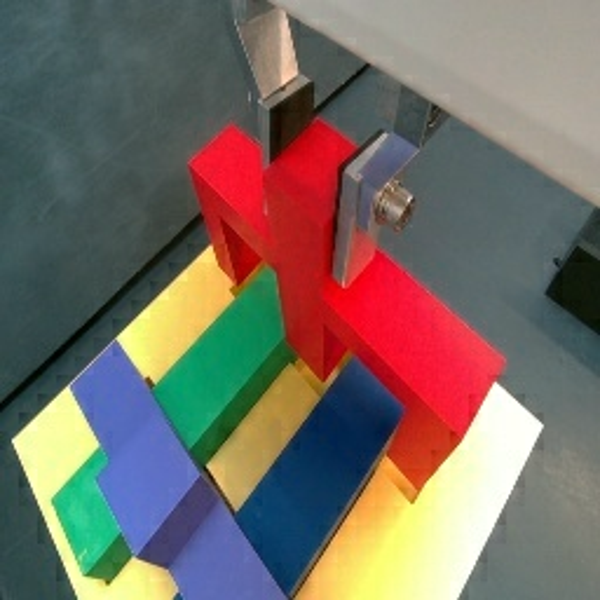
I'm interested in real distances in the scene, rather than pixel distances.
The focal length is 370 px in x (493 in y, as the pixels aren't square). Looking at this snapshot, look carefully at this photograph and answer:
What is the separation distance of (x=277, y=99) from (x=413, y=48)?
7.4 cm

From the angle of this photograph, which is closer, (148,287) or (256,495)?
(256,495)

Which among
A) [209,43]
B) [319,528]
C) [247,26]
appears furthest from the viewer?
[209,43]

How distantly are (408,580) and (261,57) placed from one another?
0.630 feet

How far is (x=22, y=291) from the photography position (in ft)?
0.97

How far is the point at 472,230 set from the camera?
0.34m

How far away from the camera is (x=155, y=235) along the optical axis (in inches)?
13.57

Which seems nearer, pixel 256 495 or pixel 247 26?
pixel 247 26

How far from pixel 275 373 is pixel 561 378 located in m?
0.22

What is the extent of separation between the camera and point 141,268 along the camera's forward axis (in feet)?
1.15

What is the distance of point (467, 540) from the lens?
0.626ft

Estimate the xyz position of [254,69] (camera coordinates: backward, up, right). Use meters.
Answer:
(-0.120, 0.057, -0.013)

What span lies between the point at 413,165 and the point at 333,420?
267 millimetres

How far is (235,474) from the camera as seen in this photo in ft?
0.70

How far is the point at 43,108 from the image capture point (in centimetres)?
29.6

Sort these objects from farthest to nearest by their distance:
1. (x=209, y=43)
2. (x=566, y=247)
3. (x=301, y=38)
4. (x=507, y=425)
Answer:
(x=301, y=38)
(x=209, y=43)
(x=566, y=247)
(x=507, y=425)

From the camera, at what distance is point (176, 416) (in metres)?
0.20

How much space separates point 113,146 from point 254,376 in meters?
0.22

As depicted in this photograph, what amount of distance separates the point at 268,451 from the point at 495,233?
10.41 inches

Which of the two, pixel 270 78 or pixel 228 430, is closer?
pixel 270 78

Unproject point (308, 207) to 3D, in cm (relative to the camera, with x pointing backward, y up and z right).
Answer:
(-12.6, 2.5, 0.5)

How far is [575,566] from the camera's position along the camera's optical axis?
0.23 meters

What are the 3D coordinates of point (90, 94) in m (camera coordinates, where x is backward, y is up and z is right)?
(-0.311, 0.134, -0.174)
